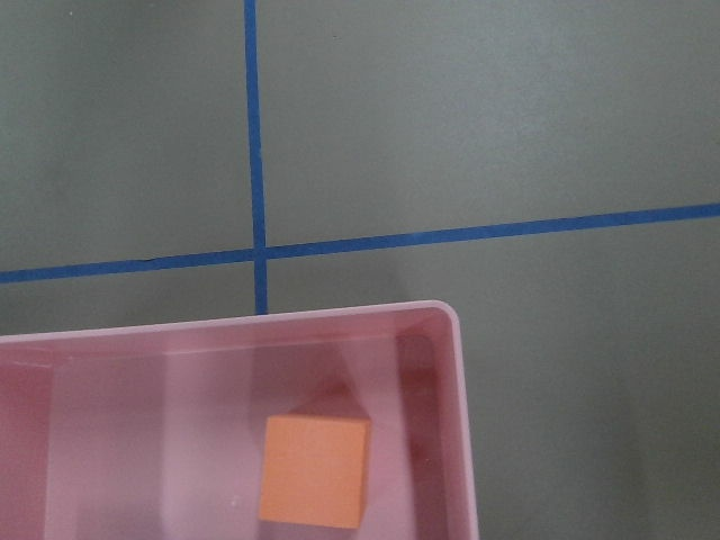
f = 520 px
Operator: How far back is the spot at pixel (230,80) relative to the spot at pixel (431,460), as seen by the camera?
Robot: Around 7.9 centimeters.
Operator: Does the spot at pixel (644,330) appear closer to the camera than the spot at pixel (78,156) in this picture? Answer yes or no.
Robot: Yes.
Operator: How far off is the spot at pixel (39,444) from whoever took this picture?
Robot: Around 39.5 centimeters.
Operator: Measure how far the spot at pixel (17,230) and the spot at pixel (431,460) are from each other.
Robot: Around 39.5 centimeters.
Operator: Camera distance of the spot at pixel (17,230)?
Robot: Around 44.8 centimeters.
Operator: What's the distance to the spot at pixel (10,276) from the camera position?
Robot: Around 44.0 centimeters.
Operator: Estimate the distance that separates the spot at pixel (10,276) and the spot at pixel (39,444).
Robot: Around 14.6 centimeters.
